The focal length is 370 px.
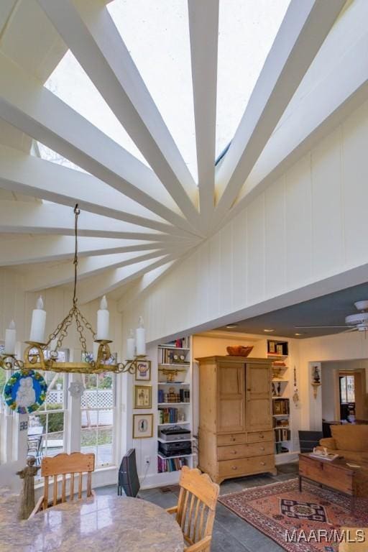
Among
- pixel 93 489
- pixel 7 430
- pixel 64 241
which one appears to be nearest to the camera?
pixel 64 241

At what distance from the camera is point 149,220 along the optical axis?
2.21 meters

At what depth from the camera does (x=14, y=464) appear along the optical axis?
13.4 feet

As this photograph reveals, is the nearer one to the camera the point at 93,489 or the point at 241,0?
the point at 241,0

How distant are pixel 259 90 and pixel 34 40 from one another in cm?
79

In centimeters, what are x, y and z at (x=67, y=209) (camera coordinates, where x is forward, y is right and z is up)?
(235, -74, 42)

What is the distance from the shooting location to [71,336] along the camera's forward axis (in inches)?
193

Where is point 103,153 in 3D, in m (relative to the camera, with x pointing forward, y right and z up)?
(1.61, -0.35, 0.54)

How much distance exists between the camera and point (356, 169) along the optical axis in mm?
1538

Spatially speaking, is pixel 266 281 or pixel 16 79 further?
pixel 266 281

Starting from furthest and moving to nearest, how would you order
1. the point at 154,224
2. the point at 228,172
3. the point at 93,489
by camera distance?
the point at 93,489 > the point at 154,224 > the point at 228,172

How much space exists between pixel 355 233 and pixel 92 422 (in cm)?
467

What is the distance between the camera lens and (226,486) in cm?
522

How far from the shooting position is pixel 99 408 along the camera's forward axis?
5230 millimetres

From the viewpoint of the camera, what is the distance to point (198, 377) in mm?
6074

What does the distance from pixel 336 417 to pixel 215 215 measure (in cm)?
811

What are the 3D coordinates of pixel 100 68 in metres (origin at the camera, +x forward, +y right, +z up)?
(1.10, -0.25, 0.62)

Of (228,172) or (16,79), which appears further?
(228,172)

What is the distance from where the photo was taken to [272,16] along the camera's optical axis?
4.68 ft

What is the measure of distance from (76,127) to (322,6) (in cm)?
95

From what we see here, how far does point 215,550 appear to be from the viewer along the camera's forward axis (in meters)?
3.54

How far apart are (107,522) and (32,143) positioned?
7.49 ft

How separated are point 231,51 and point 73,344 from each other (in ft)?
13.8
